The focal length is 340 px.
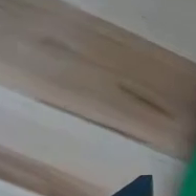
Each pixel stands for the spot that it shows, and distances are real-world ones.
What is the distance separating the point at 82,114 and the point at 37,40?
37 millimetres

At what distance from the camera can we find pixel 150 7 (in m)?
0.14

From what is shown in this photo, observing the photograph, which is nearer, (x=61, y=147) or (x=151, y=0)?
(x=151, y=0)

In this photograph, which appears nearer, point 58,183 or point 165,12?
point 165,12

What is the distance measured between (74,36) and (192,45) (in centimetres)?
5.0

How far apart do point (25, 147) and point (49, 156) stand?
12mm

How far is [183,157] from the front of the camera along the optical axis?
155 mm

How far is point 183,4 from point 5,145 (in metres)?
0.10

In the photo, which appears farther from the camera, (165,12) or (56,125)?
(56,125)

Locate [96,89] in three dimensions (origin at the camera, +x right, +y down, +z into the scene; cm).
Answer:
(0.0, -0.4, 15.7)

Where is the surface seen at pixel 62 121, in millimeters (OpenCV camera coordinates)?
(-15, 11, 164)

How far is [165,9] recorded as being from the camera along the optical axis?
0.14 meters

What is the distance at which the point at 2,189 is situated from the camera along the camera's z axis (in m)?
0.18

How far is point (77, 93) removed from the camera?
6.28 inches

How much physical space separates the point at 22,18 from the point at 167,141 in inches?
3.19

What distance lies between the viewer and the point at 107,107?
0.518 ft

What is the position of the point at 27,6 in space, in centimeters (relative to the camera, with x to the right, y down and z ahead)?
(-2.7, -3.7, 15.5)

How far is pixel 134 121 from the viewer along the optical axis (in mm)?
157

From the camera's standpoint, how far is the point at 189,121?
0.15 meters

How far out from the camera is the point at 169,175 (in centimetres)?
15.9
